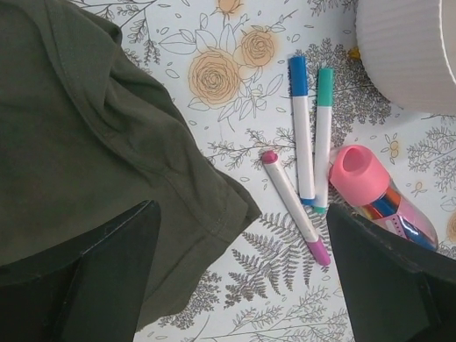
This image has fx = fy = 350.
Input: What side-to-side motion aligns the claw with the pink cap pen at (292, 209)?
Output: right by 4.0 cm
Input: Which direction, left or right, aligns the end effector with the blue cap pen at (301, 130)?
Output: right
Input: Estimate how much forward motion is left before the fingertips draw even with the teal cap pen at (323, 138).
Output: 12.0 cm
Input: Ignoring left-right and up-down, how far ahead of the fingers along the approach axis is the stubby pink tube at (375, 195)?
Output: 7.9 cm
Input: The teal cap pen at (323, 138) is on the left or the right of the end effector?
Output: right
Input: Tell the distance of the fingers tips to the olive cloth at (77, 156).
Output: 11.7 cm
